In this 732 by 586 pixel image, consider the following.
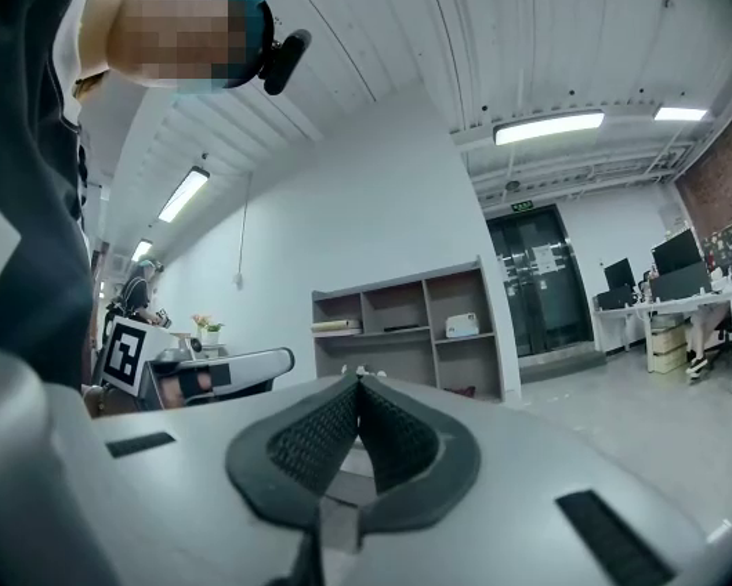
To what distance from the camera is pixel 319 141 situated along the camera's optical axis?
5.068 feet

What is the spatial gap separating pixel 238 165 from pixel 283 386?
2.29 meters

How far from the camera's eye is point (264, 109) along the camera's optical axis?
1311 millimetres

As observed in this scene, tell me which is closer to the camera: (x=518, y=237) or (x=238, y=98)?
(x=238, y=98)

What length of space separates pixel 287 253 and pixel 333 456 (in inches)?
61.84

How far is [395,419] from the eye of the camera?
7.8cm

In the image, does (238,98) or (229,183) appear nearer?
(238,98)

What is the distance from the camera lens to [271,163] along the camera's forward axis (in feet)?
5.99

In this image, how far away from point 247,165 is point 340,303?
6.561 feet

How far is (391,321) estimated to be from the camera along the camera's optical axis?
3.547 ft

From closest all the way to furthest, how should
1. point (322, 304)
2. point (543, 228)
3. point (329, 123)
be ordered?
point (322, 304)
point (329, 123)
point (543, 228)

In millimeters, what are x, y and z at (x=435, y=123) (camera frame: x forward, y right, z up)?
(1100, 477, 1124)

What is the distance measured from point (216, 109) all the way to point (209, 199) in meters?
1.42

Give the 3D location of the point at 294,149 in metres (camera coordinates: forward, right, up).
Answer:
(1.679, -0.689, 1.373)

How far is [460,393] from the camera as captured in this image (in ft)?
2.78

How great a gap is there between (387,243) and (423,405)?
1125 mm

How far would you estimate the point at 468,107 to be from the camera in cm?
141.6

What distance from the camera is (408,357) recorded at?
3.355 feet

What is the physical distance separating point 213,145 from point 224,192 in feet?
2.58

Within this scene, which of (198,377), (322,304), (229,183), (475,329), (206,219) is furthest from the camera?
(206,219)

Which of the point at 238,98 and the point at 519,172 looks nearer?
the point at 238,98

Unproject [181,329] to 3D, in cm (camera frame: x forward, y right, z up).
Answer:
(228.9, -252.0, -55.2)

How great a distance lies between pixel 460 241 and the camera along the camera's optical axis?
38.45 inches
